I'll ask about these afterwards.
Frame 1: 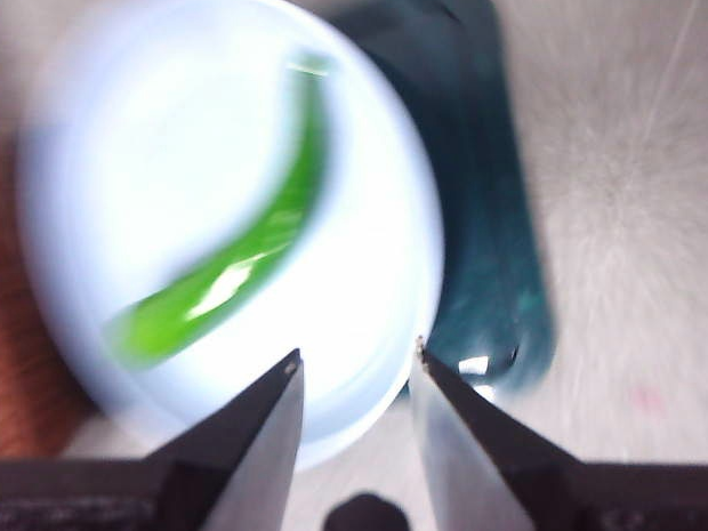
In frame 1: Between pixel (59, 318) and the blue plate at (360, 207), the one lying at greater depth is pixel (59, 318).
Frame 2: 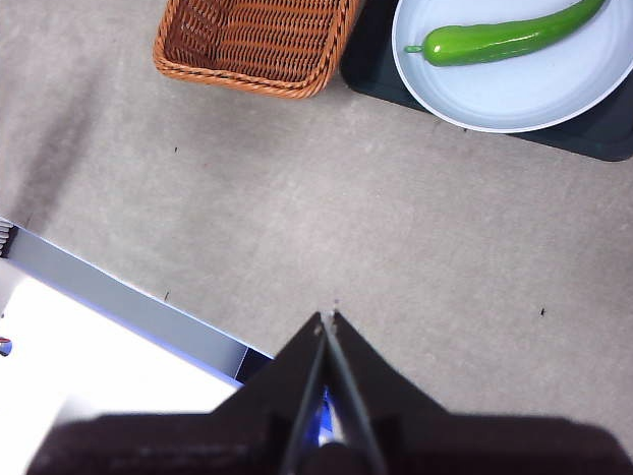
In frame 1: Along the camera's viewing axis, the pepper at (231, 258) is 216 mm out.
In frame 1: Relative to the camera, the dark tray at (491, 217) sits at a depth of 195 mm.
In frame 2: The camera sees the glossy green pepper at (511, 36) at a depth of 367 mm.
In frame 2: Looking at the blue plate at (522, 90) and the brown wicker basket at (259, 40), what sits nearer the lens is the blue plate.
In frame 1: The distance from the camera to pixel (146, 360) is 247 mm.
